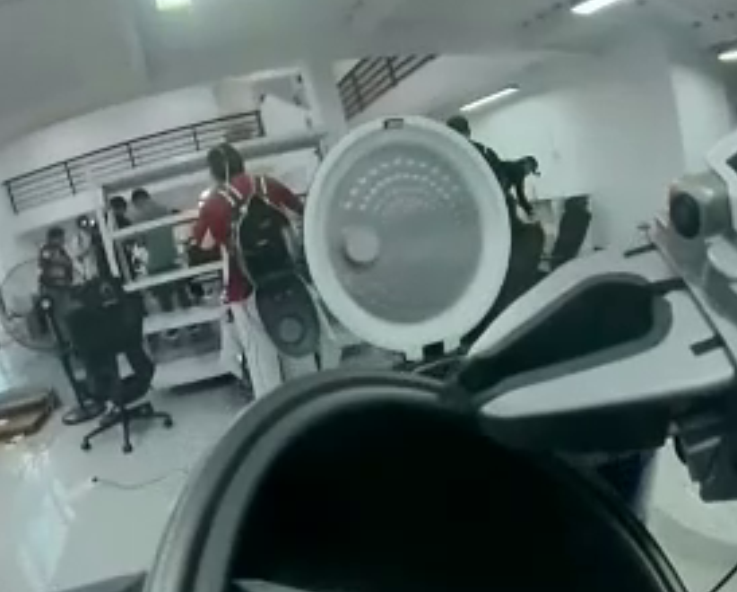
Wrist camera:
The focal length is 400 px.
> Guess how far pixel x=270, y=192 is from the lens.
Somewhere near 225.8 cm.
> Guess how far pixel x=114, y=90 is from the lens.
Somewhere near 290.5 cm.
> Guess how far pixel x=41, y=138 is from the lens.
Somewhere near 466.1 cm.
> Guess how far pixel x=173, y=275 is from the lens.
Somewhere near 293.7 cm.
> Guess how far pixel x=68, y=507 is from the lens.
Somewhere near 152.4 cm.
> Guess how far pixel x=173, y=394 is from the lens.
Somewhere near 298.3 cm.
